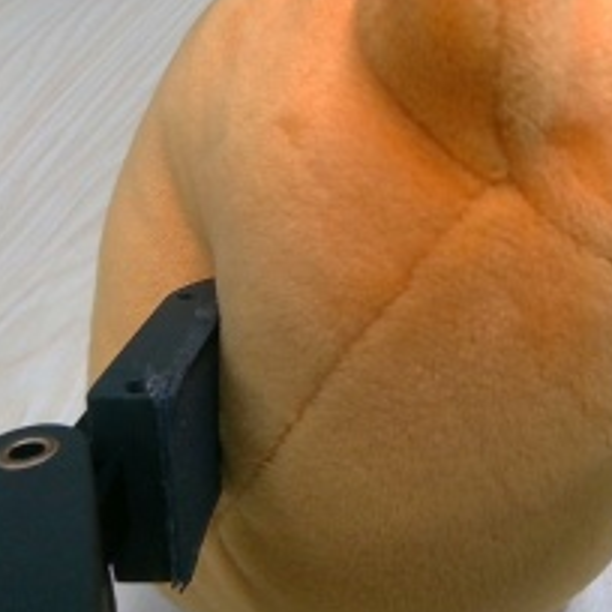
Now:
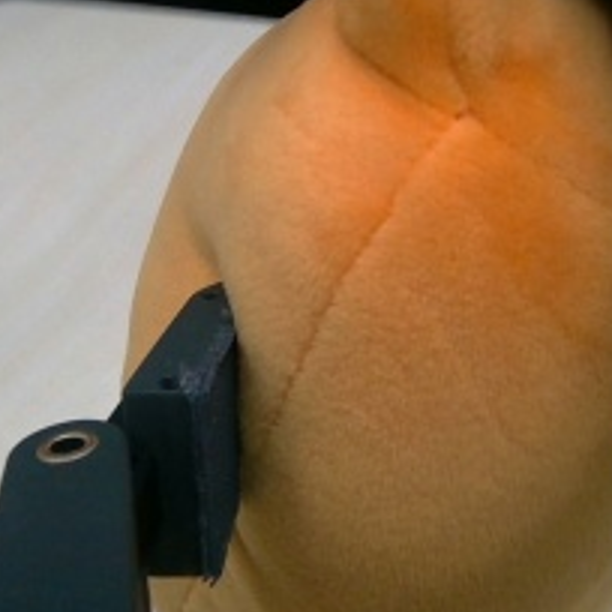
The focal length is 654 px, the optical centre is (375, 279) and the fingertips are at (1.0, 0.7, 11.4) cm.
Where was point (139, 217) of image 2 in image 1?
[68, 137]
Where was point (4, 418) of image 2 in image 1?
out of view
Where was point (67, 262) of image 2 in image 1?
out of view
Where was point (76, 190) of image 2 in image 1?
out of view
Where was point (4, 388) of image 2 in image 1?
out of view
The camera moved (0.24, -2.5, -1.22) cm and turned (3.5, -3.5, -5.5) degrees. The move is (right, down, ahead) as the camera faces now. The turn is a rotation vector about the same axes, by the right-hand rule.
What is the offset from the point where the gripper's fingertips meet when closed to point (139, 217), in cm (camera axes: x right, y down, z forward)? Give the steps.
In image 1: (68, 137)
Lens distortion: small
Corrected for the turn = (68, 137) rotated by (-3.5, 3.5, 5.5) degrees = (131, 156)
Parallax in y = 156 − 217 = -61 px
Pixels from centre = 156 − 279 = -123 px
Depth = (focal length × move down − pixels from centre × move ahead) ÷ parallax = (654 × (-2.5) − (-123) × (-1.22)) ÷ (-61) = (-1635 − 150.06) ÷ (-61) = -1785.06 ÷ (-61) = 29.3 cm
Right of the camera = (x − centre x) × depth ÷ focal length = (139 − 375) × 29.3 ÷ 654 = -10.6 cm
Down from the camera = (y − centre y) × depth ÷ focal length = (217 − 279) × 29.3 ÷ 654 = -2.8 cm
From the fingertips = (right, down, depth) − fingertips = (-10.6, -2.8, 29.3) − (1.0, 0.7, 11.4) = (-11.6, -3.5, 17.9) cm
Between the fingers? no
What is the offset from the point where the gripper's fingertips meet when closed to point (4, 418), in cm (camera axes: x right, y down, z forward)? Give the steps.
In image 1: out of view, so can't triangulate
Depth by eye ≈ 21.7 cm
Right of the camera = (x − centre x) × depth ÷ focal length = (4 − 375) × 21.7 ÷ 654 = -12.3 cm
Down from the camera = (y − centre y) × depth ÷ focal length = (418 − 279) × 21.7 ÷ 654 = 4.6 cm
From the fingertips = (right, down, depth) − fingertips = (-12.3, 4.6, 21.7) − (1.0, 0.7, 11.4) = (-13.3, 3.9, 10.3) cm
Between the fingers? no
